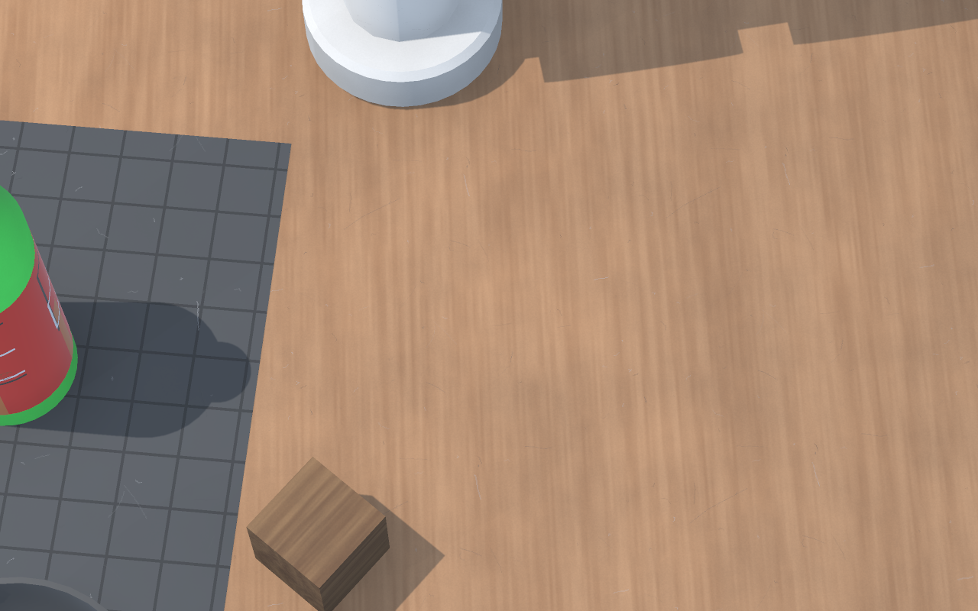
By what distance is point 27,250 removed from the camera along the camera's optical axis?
44.56 inches

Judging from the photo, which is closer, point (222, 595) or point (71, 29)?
point (222, 595)

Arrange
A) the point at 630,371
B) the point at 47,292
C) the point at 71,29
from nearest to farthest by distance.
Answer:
the point at 47,292 < the point at 630,371 < the point at 71,29

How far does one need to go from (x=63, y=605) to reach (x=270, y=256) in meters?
0.227

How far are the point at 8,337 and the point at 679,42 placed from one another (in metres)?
0.413

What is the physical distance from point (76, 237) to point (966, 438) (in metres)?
0.478

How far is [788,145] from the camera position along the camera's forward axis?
4.308ft

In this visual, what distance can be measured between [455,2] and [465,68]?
0.036 m

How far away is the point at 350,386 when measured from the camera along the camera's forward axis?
1257mm

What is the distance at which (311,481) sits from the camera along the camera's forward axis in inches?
46.63

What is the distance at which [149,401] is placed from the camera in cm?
125.4

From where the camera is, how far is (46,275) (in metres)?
1.183

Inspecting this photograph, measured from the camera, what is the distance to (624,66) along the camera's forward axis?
4.377 ft

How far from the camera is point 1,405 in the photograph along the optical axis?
4.015 feet

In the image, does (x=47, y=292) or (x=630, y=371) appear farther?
(x=630, y=371)

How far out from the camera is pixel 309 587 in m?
1.179

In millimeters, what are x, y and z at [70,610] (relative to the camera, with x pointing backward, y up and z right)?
(-1167, -147, -201)

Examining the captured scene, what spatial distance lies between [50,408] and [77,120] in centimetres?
17.0

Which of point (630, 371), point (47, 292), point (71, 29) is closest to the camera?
point (47, 292)

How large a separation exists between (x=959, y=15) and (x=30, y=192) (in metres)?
0.518

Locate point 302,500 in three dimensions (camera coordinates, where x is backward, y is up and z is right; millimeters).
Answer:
(-1180, -95, -91)

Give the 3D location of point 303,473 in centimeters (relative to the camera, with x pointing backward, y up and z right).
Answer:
(-118.6, -8.2, -9.0)
